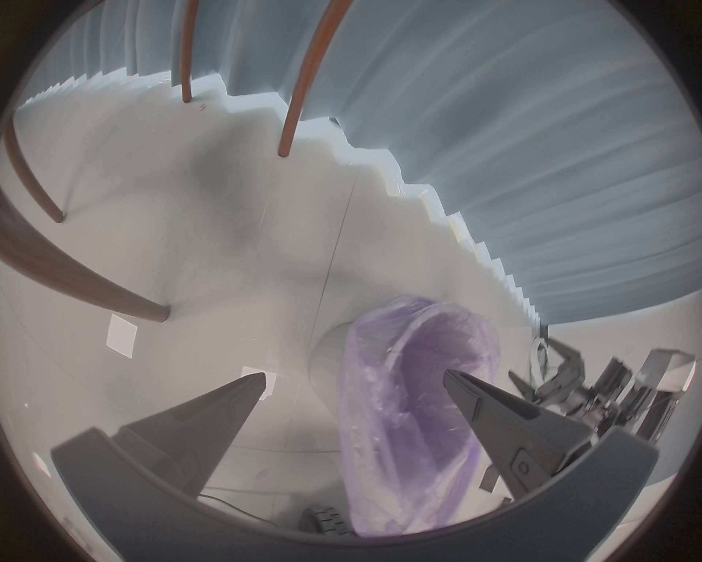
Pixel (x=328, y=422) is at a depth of 342 mm.
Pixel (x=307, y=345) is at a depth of 351 mm.
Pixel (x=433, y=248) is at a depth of 613 mm.
